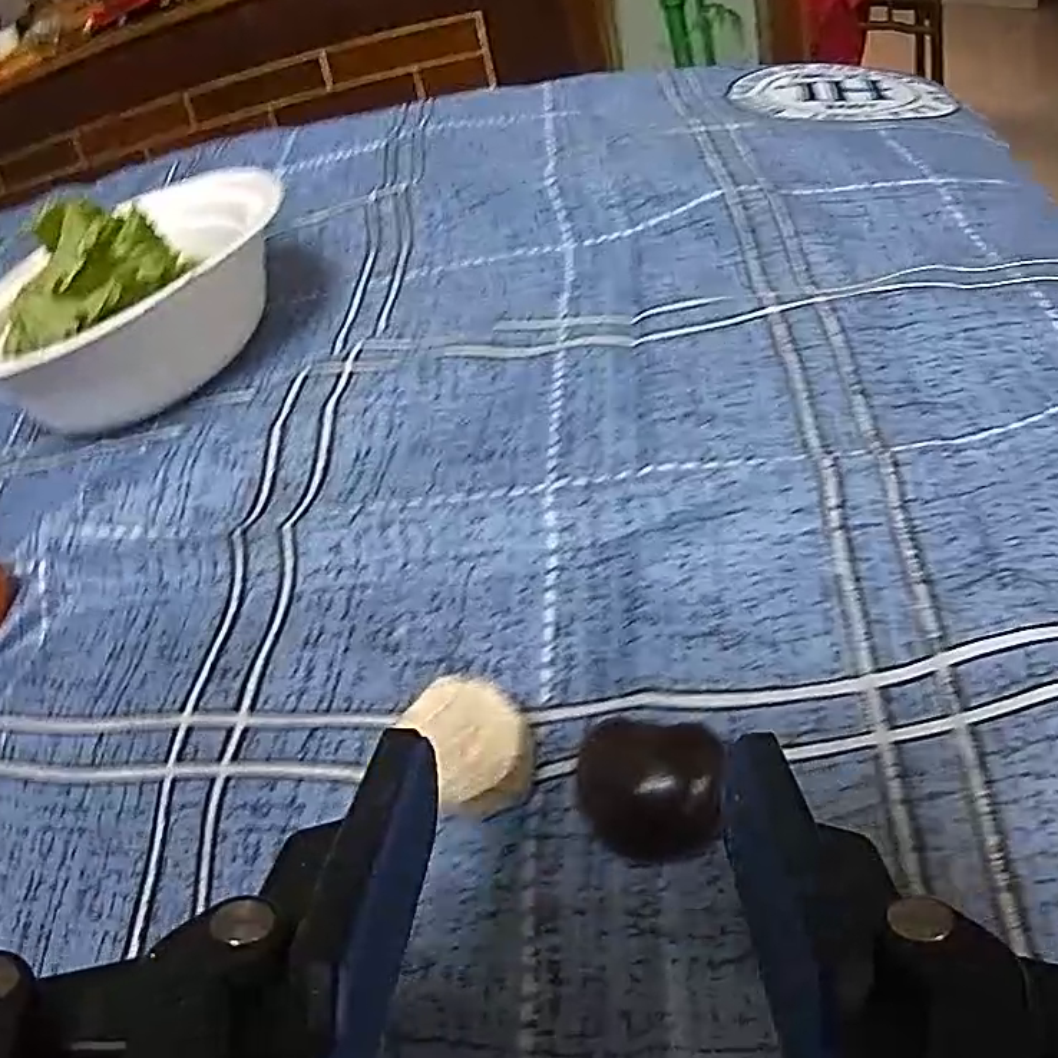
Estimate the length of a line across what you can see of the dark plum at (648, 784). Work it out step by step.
Physical span ≈ 2.6 cm
Edge pixels: (642, 865), (654, 720)
Apparent span = √((654 − 642)² + (865 − 720)²) = 145 px
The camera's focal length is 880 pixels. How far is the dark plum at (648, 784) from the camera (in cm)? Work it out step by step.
Depth = focal length × physical span / apparent span = 880 × 2.6 / 145 = 15.8 cm
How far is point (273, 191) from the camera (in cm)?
31.3
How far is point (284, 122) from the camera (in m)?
1.018
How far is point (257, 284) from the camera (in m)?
0.312
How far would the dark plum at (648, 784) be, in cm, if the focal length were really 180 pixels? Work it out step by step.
Depth = focal length × physical span / apparent span = 180 × 2.6 / 145 = 3.2 cm
